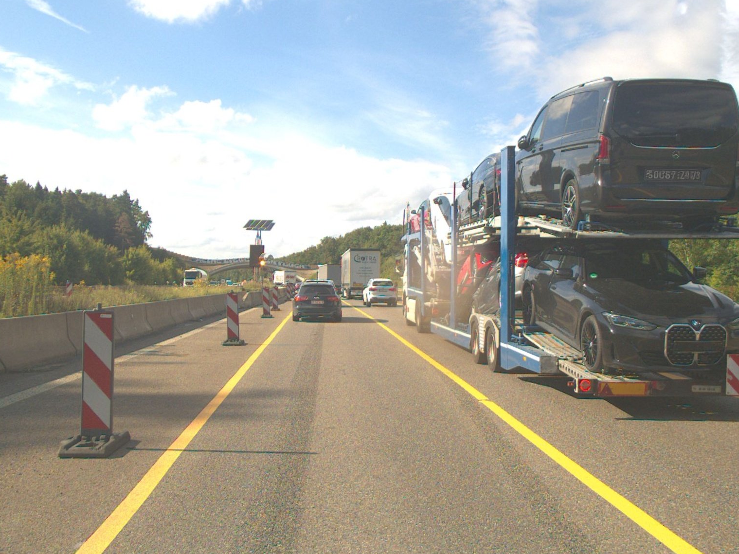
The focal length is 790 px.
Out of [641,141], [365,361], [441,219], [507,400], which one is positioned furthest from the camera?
[441,219]

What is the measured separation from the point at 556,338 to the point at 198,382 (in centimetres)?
531

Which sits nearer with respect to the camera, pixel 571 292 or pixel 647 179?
pixel 647 179

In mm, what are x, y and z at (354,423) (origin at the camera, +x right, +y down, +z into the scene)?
(-153, 1483, 8353)

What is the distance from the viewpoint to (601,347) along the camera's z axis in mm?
9189

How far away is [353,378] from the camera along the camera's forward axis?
40.4 feet

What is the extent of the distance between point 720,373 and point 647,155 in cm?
249

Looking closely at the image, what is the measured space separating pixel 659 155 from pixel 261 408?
17.7 ft

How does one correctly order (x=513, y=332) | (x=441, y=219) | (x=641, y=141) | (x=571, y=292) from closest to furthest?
(x=641, y=141) → (x=571, y=292) → (x=513, y=332) → (x=441, y=219)

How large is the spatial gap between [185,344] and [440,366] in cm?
726

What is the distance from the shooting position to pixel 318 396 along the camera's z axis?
10255 millimetres

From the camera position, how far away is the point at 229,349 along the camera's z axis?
17567 millimetres

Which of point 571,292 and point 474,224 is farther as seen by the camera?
point 474,224

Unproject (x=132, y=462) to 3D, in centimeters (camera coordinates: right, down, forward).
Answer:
(-205, 153, 675)

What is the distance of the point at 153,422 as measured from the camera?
27.5 feet

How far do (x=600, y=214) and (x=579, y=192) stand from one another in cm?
59

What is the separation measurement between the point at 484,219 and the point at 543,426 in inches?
325

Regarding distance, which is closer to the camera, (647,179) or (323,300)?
(647,179)

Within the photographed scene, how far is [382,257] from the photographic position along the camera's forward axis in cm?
6476

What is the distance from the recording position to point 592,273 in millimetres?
9903

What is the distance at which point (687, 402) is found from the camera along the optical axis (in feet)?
30.1

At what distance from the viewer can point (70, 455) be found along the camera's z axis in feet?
22.6

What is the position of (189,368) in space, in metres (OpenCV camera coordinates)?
(-3.13, 1.52, 13.64)
